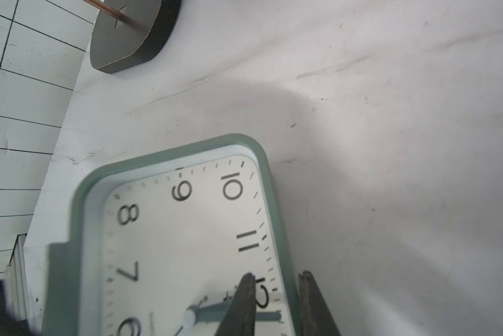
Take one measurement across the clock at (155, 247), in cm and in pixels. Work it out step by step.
True span: about 10.6 cm
Edge pixels: (50, 247), (287, 247)
Span in the image = 287 - 50 = 237 px
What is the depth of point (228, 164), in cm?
12.6
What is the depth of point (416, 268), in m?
0.104
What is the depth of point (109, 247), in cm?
11.5
